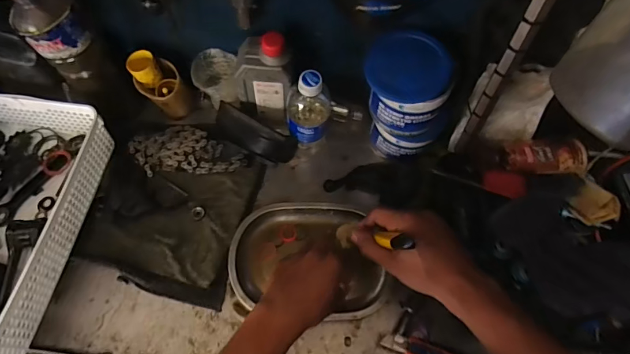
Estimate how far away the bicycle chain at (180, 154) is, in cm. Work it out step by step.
Opposite edges: (133, 157), (243, 152)
Physical size ≈ 17.1 cm
Size in pixels = sqrt((243 - 133)^2 + (157 - 152)^2) = 110 px
Focal length ≈ 410 px
Distance from the camera = focal length * physical size / size in pixels = 410 * 17.1 / 110 = 63.7 cm
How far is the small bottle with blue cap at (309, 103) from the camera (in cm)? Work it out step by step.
Opposite edges: (319, 73), (298, 144)
Physical size ≈ 10.8 cm
Size in pixels = sqrt((319 - 298)^2 + (144 - 73)^2) = 74 px
Distance from the camera = focal length * physical size / size in pixels = 410 * 10.8 / 74 = 59.8 cm
